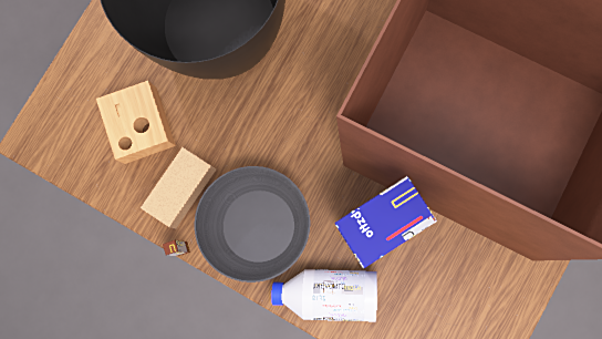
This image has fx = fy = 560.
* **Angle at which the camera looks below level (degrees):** 79 degrees
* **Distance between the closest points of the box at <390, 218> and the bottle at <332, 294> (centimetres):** 0.4 cm
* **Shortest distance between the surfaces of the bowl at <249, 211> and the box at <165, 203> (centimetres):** 2.6 cm
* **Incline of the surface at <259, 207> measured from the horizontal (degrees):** 0 degrees
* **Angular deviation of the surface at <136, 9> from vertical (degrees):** 14 degrees
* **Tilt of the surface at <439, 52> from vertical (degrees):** 90 degrees
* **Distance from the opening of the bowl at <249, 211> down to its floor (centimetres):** 4.9 cm
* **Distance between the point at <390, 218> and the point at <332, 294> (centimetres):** 18.8 cm
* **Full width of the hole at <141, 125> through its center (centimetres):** 2.3 cm
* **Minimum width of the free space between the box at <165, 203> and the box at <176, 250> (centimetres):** 2.2 cm
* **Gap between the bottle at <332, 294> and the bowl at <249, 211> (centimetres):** 0.8 cm
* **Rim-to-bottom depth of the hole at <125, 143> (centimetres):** 3.2 cm
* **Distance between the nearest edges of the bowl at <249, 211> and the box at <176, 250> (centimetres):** 2.7 cm
